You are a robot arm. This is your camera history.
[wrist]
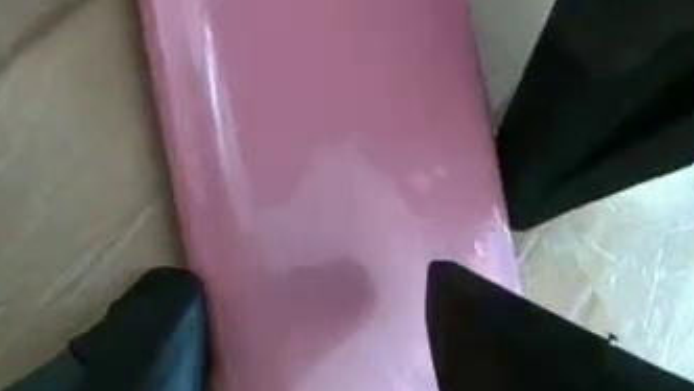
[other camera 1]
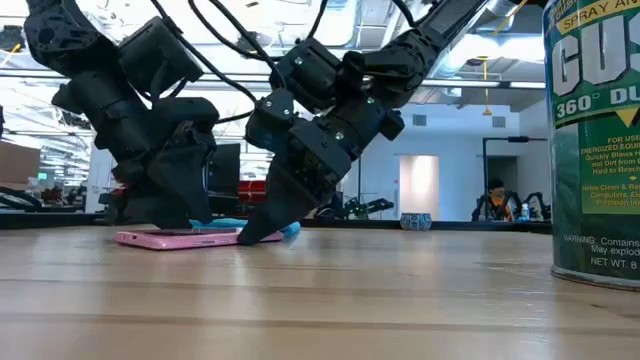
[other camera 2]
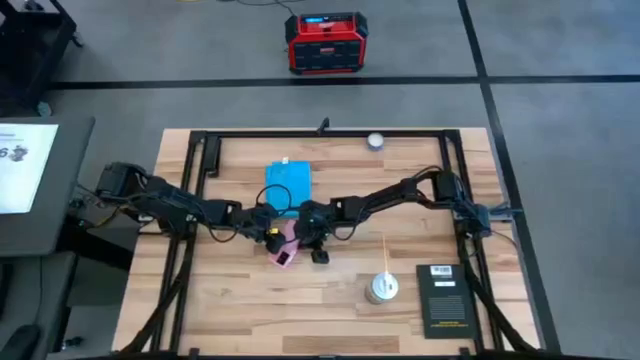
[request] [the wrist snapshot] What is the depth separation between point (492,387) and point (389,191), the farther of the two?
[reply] 2.6 centimeters
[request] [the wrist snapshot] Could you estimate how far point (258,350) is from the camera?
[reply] 9.6 centimeters
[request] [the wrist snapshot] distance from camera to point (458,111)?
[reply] 12.3 centimeters
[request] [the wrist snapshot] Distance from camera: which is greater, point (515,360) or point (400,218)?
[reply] Point (400,218)
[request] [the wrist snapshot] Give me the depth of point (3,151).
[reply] 8.3 centimeters
